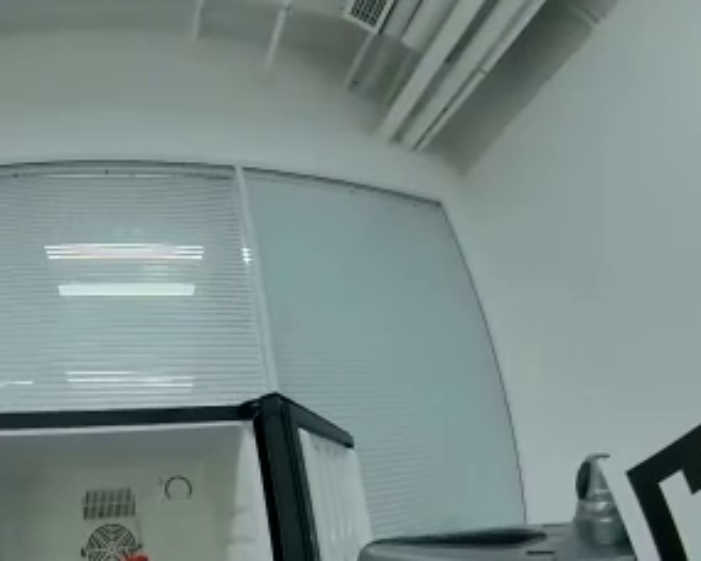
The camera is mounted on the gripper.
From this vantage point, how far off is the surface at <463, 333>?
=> ~1.73 m
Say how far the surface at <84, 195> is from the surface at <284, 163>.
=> ~0.87 m
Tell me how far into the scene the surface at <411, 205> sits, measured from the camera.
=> ~2.00 m
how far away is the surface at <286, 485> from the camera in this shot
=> ~0.39 m
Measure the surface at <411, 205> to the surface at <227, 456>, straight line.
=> ~1.72 m
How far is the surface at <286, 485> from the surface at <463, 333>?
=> ~1.45 m
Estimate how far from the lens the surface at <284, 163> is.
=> ~1.71 m
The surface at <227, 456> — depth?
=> ~0.46 m
